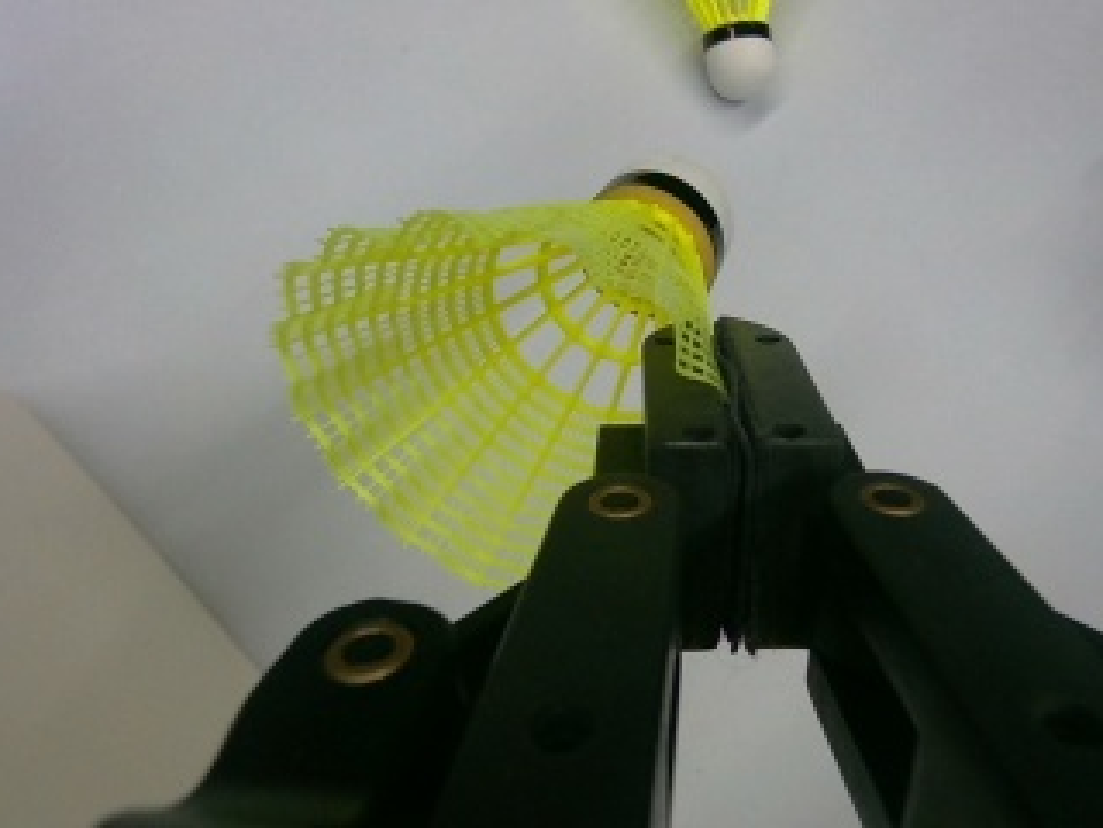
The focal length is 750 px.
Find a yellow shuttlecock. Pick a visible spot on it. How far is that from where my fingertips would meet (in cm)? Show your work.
Where the fingertips would meet: at (691, 381), depth ≈ 10.8 cm
Yellow shuttlecock: at (753, 53), depth ≈ 27.9 cm
Forward = object depth - fingertip depth = 27.9 - 10.8 = 17.1 cm
Right of the fingertips ≈ 3.1 cm
Down from the fingertips ≈ -13.0 cm
Straight-line distance = sqrt(forward^2 + right^2 + down^2) = sqrt(17.1^2 + 3.1^2 + (-13.0)^2) = 21.7 cm
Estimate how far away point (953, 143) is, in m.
0.317
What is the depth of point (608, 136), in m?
0.288
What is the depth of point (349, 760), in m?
0.052
